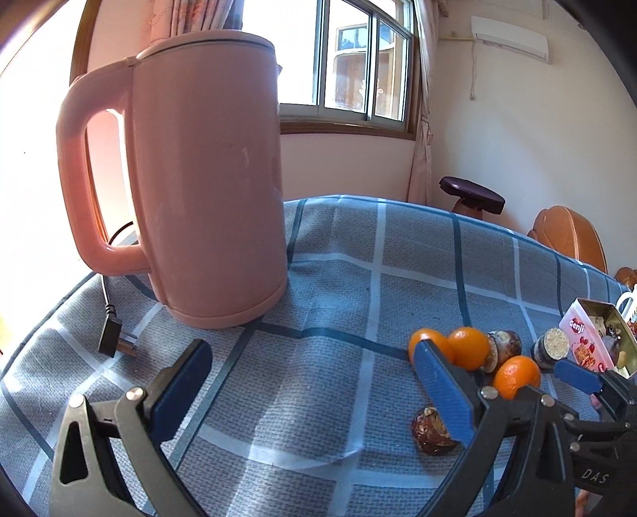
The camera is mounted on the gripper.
Of the pink kettle at (x=198, y=175) and the spot at (x=112, y=298), which sits deeper in the scene?
=> the spot at (x=112, y=298)
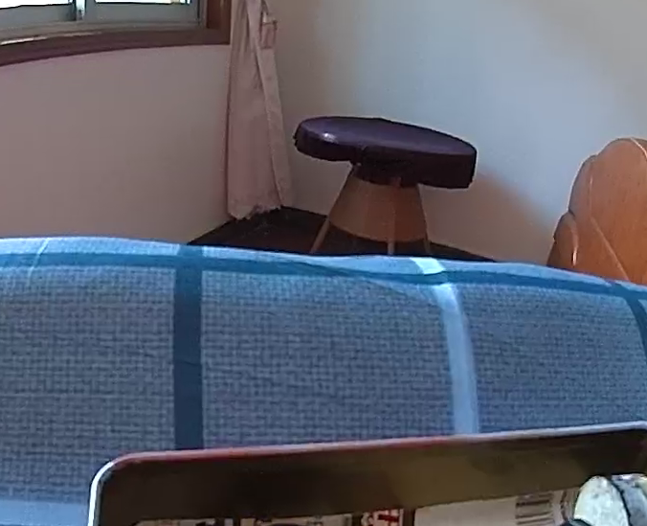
Of the spot at (x=289, y=138) and the spot at (x=20, y=207), which sits deeper in the scene?
=> the spot at (x=289, y=138)
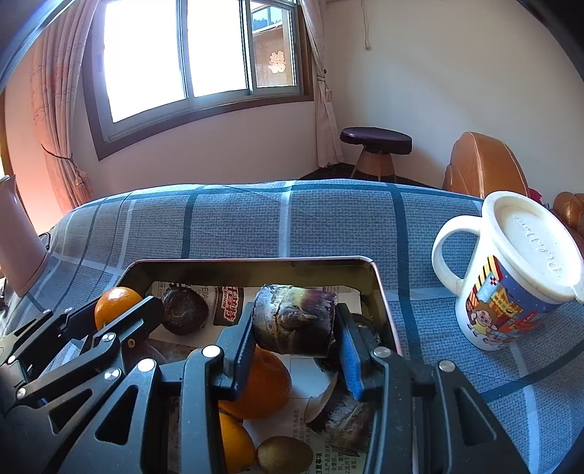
Of the blue plaid cloth at (x=328, y=225) and the spot at (x=130, y=107), which sits deeper in the scene?
=> the spot at (x=130, y=107)
